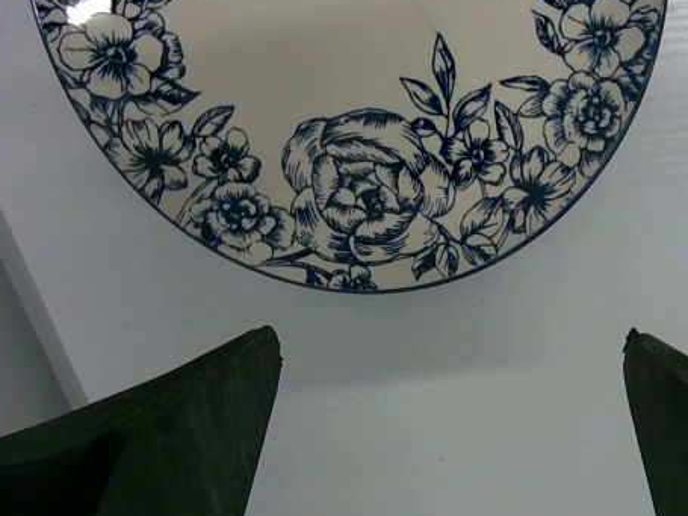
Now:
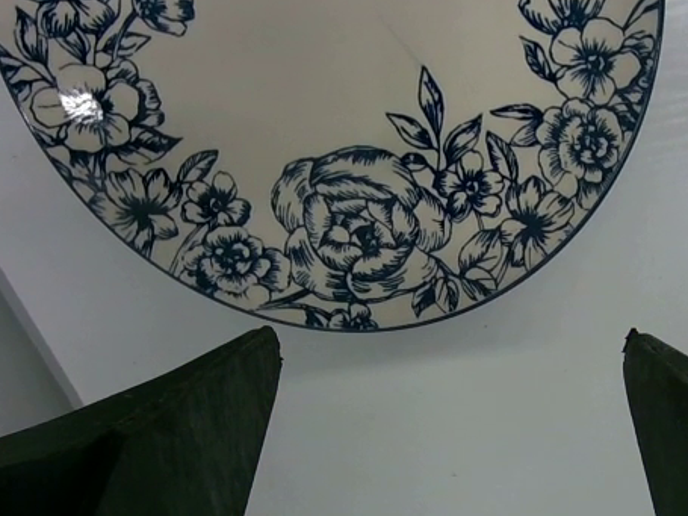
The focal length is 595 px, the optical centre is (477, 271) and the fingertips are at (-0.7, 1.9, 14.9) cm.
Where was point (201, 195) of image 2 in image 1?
[213, 150]
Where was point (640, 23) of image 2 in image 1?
out of view
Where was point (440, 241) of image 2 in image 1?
[444, 207]
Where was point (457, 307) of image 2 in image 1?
[456, 272]
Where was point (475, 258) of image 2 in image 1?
[477, 224]
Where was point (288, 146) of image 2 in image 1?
[301, 108]
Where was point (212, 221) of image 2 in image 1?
[222, 176]
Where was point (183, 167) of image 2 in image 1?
[199, 121]
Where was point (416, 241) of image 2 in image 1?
[420, 206]
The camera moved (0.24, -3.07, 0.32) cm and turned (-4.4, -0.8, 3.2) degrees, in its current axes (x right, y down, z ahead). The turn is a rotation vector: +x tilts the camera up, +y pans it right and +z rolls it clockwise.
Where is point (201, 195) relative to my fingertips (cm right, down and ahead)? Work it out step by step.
In image 1: (213, 150)
Lens distortion: small
Corrected for the turn = (213, 150) rotated by (4.4, 0.8, -3.2) degrees = (211, 118)
Shift in y = 118 - 195 = -77 px
Pixels from centre = 118 - 271 = -153 px
Depth = (focal length * move down - pixels from centre * move ahead) / shift = (595 * (-3.07) - (-153) * 0.32) / (-77) = (-1826.65 - (-48.96)) / (-77) = -1777.69 / (-77) = 23.1 cm
Right of the camera = (x - centre x) * depth / focal length = (201 - 477) * 23.1 / 595 = -10.7 cm
Down from the camera = (y - centre y) * depth / focal length = (195 - 271) * 23.1 / 595 = -3.0 cm
From the fingertips = (right, down, depth) - fingertips = (-10.7, -3.0, 23.1) - (-0.7, 1.9, 14.9) = (-10.0, -4.9, 8.2) cm
If I closed now, would that point be between the fingertips? no
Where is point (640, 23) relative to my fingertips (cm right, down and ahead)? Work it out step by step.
In image 1: out of view, so can't triangulate
Estimated depth ≈ 18.3 cm
Right of the camera = (x - centre x) * depth / focal length = (640 - 477) * 18.3 / 595 = 5.0 cm
Down from the camera = (y - centre y) * depth / focal length = (23 - 271) * 18.3 / 595 = -7.6 cm
From the fingertips = (right, down, depth) - fingertips = (5.0, -7.6, 18.3) - (-0.7, 1.9, 14.9) = (5.7, -9.5, 3.4) cm
If I closed now, would that point be between the fingertips? no
